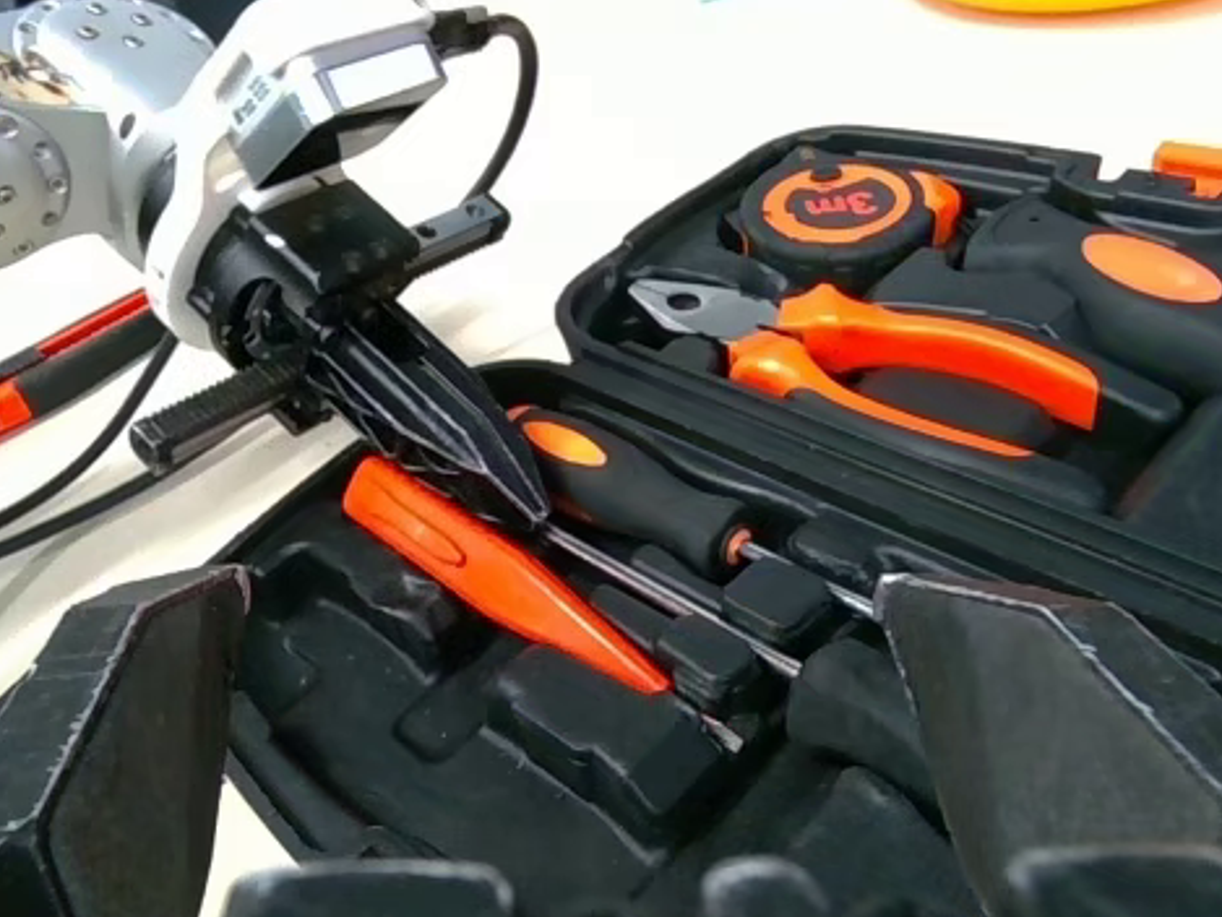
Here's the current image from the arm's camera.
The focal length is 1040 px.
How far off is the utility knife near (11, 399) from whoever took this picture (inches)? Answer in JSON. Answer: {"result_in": 15.7}
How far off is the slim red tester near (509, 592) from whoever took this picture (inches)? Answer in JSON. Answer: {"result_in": 9.5}
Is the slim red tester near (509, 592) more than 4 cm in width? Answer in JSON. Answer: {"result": false}
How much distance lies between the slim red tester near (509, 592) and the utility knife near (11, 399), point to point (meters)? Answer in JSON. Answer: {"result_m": 0.257}
